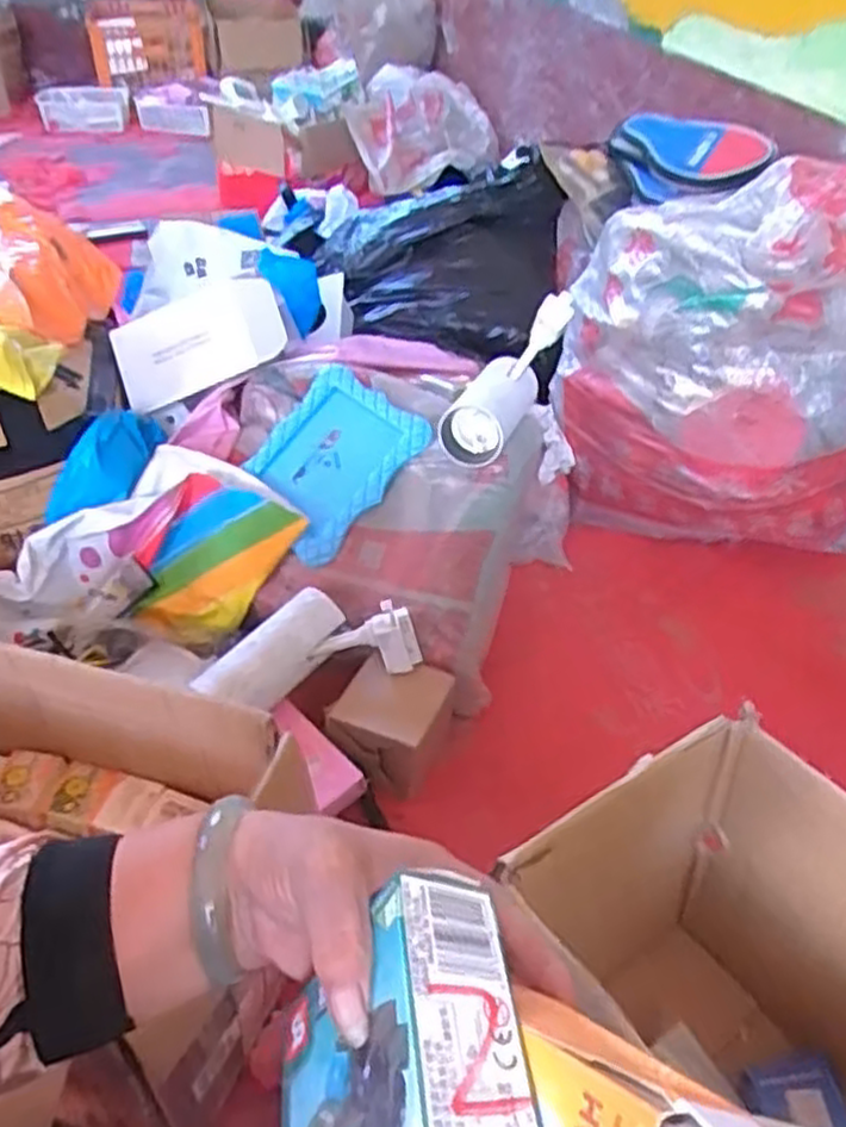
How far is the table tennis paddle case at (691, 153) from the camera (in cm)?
133.5
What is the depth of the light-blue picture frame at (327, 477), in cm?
105.4
